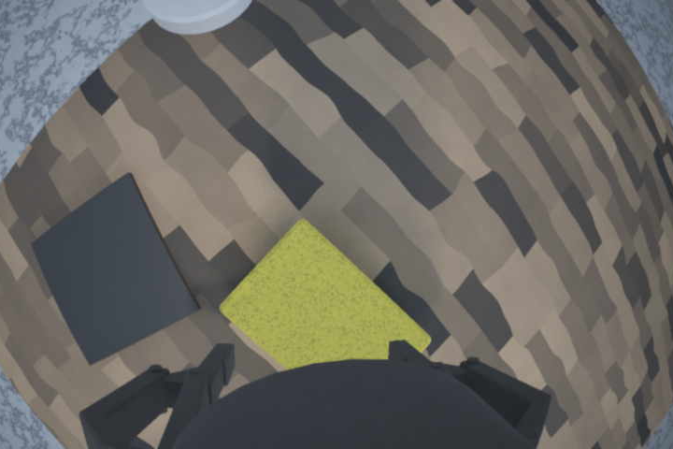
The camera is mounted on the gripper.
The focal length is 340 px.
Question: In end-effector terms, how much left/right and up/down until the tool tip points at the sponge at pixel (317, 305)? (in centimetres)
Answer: right by 0.5 cm, then up by 1.2 cm

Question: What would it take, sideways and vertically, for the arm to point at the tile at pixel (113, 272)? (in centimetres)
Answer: left by 13.4 cm, then up by 2.3 cm

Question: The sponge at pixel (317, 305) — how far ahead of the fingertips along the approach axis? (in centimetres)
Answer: ~4.4 cm

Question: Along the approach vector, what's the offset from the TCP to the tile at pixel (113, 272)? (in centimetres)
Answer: ~7.7 cm

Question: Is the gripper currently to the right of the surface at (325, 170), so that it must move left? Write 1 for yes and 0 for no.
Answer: 0

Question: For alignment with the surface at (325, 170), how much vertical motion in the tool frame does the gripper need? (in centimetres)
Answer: up by 9.2 cm

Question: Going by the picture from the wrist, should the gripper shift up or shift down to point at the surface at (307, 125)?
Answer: up

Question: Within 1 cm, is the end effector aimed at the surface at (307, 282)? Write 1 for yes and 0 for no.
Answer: 0

